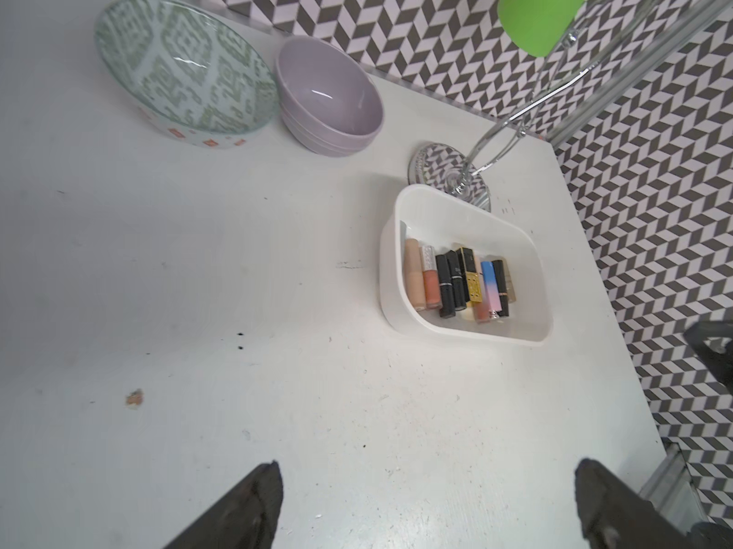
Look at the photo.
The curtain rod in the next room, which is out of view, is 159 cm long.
Is the lipsticks at (458, 284) less than 20 centimetres out from the lens? Reply YES or NO. NO.
Please compare the spot at pixel (108, 124) and the storage box at (470, 223) and say which is nearer to the camera. Of the two, the spot at pixel (108, 124) and the storage box at (470, 223), the one nearest the camera is the spot at pixel (108, 124).
Give the depth of the spot at pixel (343, 210) relative to the camera. The distance between the lens and the spot at pixel (343, 210) is 38.3 centimetres.
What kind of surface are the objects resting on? A worn white tabletop
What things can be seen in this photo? There is a patterned bowl, a purple bowl, a lamp with a green shade, and a white container holding small cosmetic-like tubes.
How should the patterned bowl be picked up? Grip it gently by the rim and keep it level, as it may be breakable.
Straight-line distance, the lipsticks at (458, 284) to the storage box at (470, 223)? The Euclidean distance from the lipsticks at (458, 284) to the storage box at (470, 223) measures 8.8 centimetres.
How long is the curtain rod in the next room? The curtain rod is 159 cm long.
